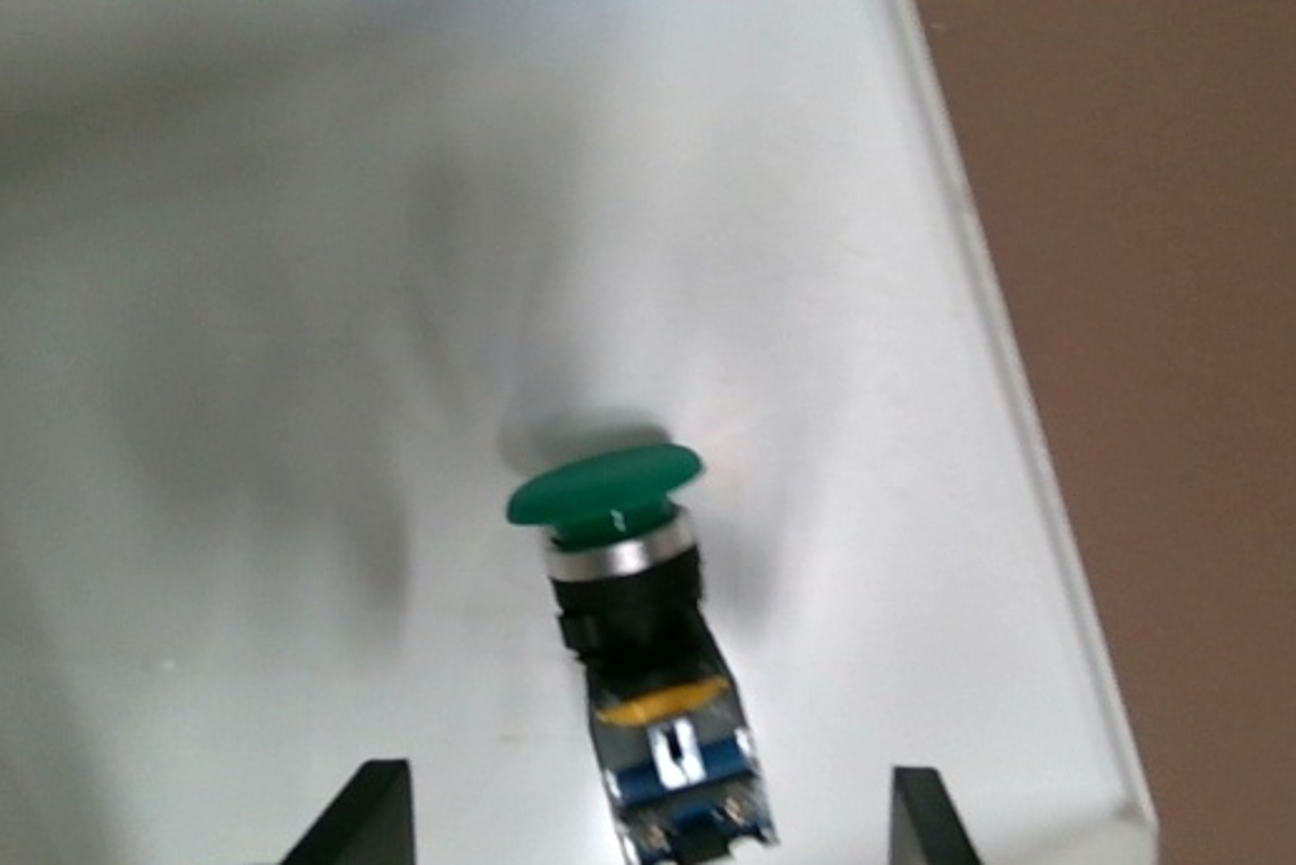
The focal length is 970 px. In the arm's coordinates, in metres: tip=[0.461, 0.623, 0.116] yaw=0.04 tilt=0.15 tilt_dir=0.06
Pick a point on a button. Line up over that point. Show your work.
Button: pixel (637, 668)
Where the gripper would land: (641, 714)
Offset right in the image ≈ -0.001 m
Offset up in the image ≈ 0.009 m
Image right, in the arm's axes = (cos(yaw), sin(yaw)) = (cos(0.04), sin(0.04)) = (0.999, 0.040)
Image up, in the arm's axes = (-sin(yaw), cos(yaw)) = (-0.040, 0.999)
Move = offset right × image right + offset up × image up = -0.001 × (0.999, 0.040) + 0.009 × (-0.040, 0.999) = (-0.001, 0.009) m
Goal = tip + move = (0.461, 0.623) + (-0.001, 0.009) = (0.460, 0.632) m
Length of the move = √((-0.001)² + 0.009²) = 0.009 m
Lined up already (within 0.02 m)? 0.009 < 0.02, so yes
